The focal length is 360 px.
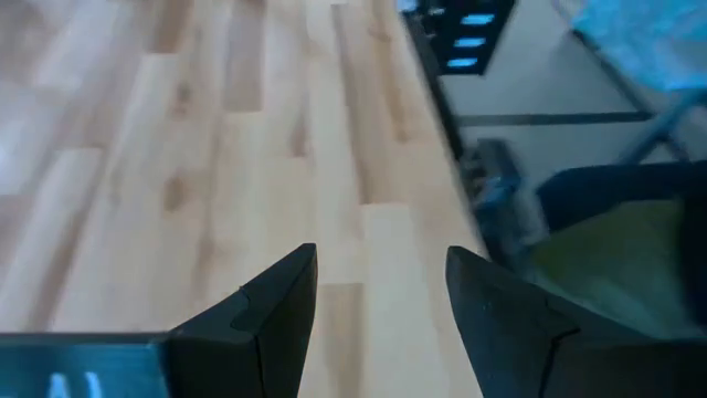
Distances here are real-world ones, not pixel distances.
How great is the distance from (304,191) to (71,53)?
1.063 ft

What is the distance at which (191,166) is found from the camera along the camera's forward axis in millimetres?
320

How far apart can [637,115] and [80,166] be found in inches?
88.29

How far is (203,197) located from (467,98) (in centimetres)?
166.3

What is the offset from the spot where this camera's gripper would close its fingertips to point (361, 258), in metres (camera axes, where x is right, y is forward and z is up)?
(-0.005, 0.172, -0.025)

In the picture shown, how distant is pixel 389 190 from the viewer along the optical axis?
0.32 meters

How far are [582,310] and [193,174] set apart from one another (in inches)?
12.34

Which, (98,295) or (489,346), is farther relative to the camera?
(98,295)

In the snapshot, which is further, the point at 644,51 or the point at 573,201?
the point at 644,51

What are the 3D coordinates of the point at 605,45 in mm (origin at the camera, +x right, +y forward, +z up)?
(1427, 2019, 894)

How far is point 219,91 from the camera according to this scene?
0.38m

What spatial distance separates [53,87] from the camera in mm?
362

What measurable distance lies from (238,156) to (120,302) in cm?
15.0

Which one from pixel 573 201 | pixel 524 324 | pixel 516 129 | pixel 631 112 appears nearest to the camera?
pixel 524 324

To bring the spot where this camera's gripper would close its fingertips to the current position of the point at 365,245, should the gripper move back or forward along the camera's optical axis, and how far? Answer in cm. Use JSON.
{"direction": "forward", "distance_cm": 17.9}

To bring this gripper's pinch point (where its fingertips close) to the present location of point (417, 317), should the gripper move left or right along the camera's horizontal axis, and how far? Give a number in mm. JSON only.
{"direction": "right", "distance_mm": 34}

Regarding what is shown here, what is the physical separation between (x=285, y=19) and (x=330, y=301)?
379mm

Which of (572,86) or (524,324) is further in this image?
(572,86)

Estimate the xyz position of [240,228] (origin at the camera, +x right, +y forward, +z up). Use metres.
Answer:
(-0.093, 0.288, -0.021)

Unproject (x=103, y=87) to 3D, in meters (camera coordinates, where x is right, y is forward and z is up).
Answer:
(-0.263, 0.368, 0.119)

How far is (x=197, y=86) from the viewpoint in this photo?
1.243 ft

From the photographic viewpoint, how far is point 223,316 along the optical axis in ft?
0.20

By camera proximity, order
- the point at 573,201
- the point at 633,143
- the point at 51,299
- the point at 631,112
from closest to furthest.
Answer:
the point at 51,299
the point at 573,201
the point at 633,143
the point at 631,112

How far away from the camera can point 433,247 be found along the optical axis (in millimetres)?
292

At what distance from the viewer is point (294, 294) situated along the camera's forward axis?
76 mm

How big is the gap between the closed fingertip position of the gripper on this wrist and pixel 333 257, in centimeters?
17.5

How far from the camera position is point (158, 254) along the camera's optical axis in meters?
0.27
